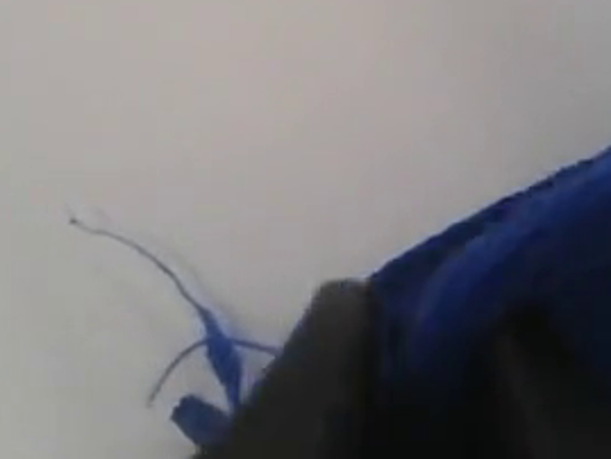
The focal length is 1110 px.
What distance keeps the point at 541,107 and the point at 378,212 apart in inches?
1.34

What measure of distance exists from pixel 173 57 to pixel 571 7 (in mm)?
72

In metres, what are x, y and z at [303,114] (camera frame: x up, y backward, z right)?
(0.020, -0.194, -0.001)

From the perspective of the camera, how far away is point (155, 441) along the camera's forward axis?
0.182 metres

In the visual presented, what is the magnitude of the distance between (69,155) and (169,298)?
0.102ft

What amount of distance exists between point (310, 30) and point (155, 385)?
6.5 cm

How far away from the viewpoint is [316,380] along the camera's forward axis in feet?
0.314

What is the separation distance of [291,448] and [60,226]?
0.373 ft

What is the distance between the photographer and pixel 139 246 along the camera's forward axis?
0.622 feet

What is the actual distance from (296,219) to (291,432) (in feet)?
0.333

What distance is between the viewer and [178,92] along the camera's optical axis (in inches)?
7.76

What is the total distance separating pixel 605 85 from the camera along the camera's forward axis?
19.2 centimetres

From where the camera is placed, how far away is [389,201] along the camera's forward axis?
0.188 m

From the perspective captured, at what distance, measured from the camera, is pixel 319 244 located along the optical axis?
18.7 cm

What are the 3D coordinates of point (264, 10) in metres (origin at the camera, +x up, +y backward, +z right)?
(0.039, -0.201, -0.008)

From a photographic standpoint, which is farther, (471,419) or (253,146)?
(253,146)

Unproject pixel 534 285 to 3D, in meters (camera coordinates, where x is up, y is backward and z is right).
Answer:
(-0.006, -0.111, 0.023)

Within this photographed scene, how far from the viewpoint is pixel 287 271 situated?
18.6cm

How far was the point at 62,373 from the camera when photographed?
0.185m

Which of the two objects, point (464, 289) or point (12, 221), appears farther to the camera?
point (12, 221)

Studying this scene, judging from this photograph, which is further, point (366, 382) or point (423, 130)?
point (423, 130)
